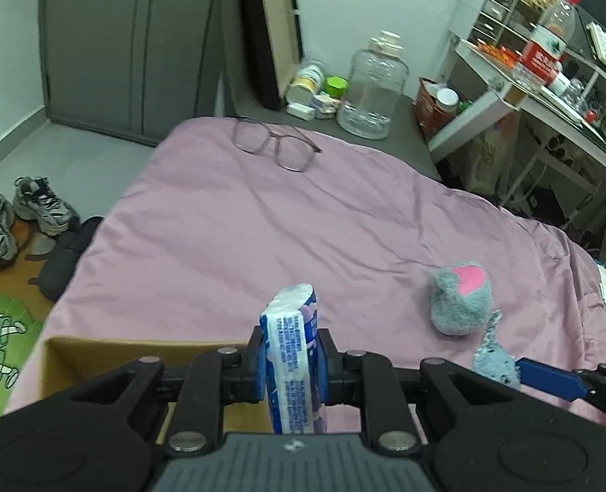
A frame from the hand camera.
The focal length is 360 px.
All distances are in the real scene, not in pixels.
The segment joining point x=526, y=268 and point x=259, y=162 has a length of 18.1 inches.
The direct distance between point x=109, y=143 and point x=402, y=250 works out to 46.5 inches.
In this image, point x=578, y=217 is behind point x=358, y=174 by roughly 17.1 inches.
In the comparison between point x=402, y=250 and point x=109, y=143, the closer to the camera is point x=402, y=250.
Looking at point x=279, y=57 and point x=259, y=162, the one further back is point x=279, y=57.
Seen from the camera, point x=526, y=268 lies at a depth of 20.0 inches.
